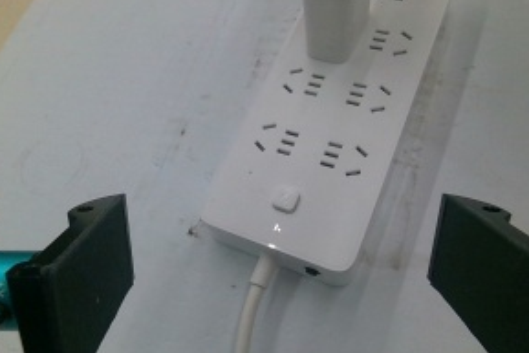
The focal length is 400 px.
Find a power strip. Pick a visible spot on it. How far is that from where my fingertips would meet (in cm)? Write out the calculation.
Where the fingertips would meet: at (279, 238), depth ≈ 11.4 cm
Power strip: at (301, 176), depth ≈ 21.2 cm
Forward = object depth − fingertip depth = 21.2 − 11.4 = 9.8 cm
Right of the fingertips ≈ 2.0 cm
Down from the fingertips ≈ -2.6 cm
Straight-line distance = √(forward² + right² + down²) = √(9.8² + 2.0² + (-2.6)²) = 10.3 cm
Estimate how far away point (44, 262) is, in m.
0.072
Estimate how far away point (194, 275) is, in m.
0.233
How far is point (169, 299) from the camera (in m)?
0.230
